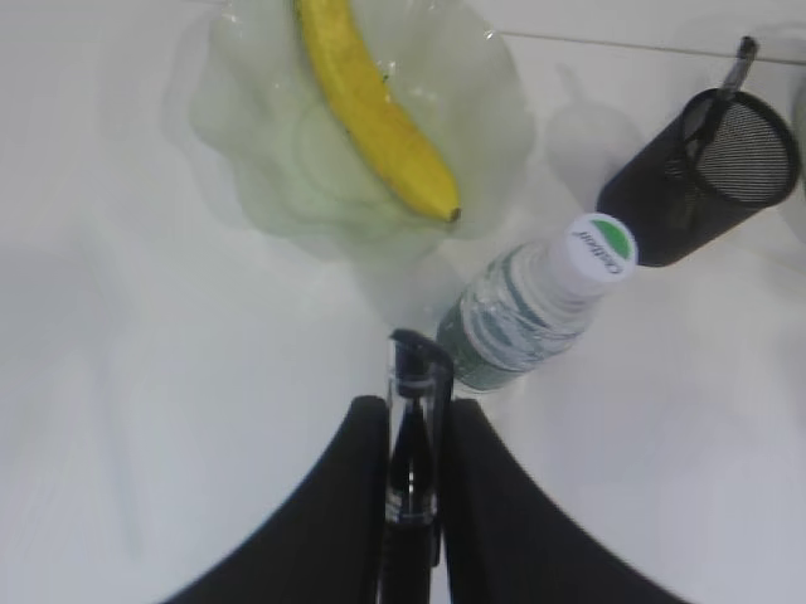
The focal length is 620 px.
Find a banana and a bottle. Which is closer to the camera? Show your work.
Banana: at (396, 150), depth ≈ 40.2 cm
Bottle: at (530, 305), depth ≈ 27.7 cm
Compare the depths: 27.7 < 40.2
Closer to the camera: bottle
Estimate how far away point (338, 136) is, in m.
0.44
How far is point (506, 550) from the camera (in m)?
0.07
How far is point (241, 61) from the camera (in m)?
0.41
